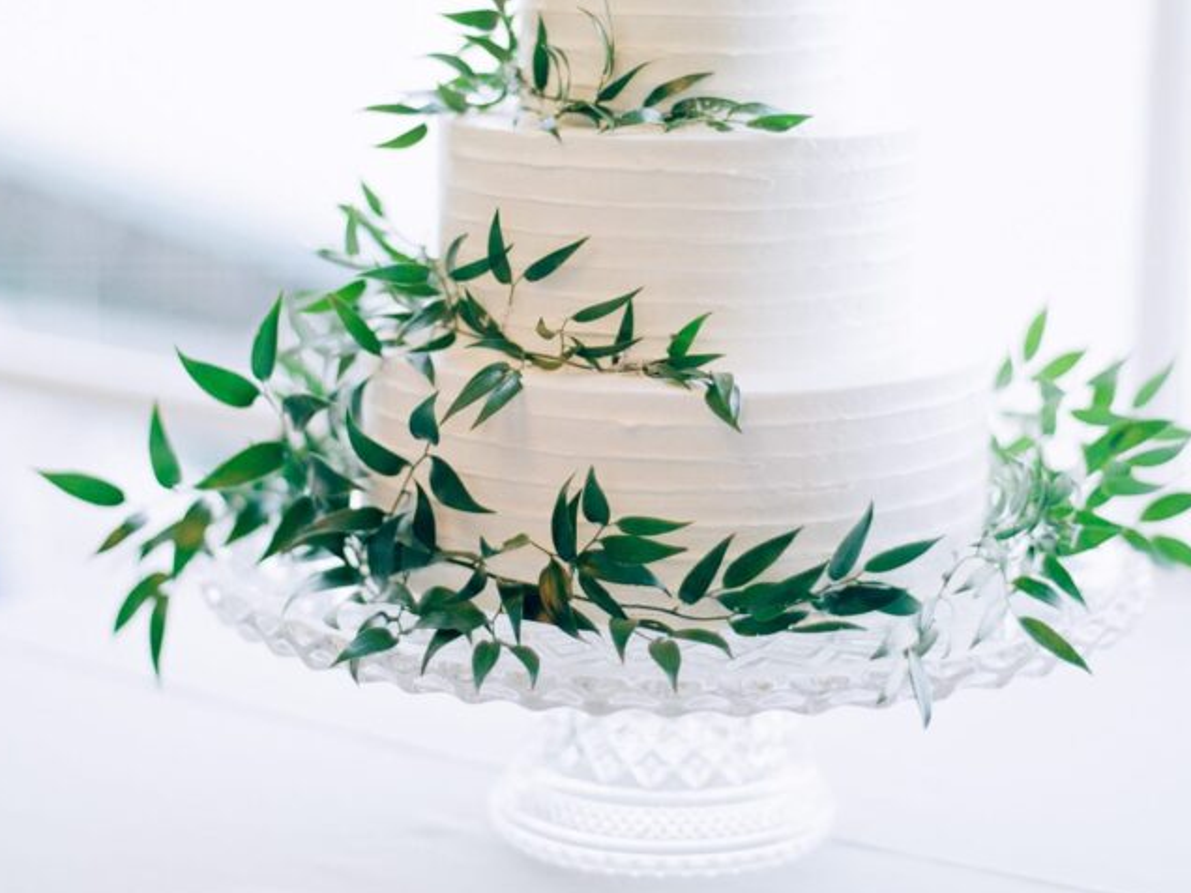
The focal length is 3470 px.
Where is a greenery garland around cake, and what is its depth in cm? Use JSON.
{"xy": [592, 541], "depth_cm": 137.3}
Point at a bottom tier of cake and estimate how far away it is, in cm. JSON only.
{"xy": [714, 459], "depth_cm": 139.8}
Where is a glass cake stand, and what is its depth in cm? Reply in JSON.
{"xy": [697, 729], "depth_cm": 148.0}
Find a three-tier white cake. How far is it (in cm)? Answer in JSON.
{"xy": [705, 253], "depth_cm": 142.7}
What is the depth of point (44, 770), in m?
1.549
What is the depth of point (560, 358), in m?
1.419
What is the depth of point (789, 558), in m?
1.405
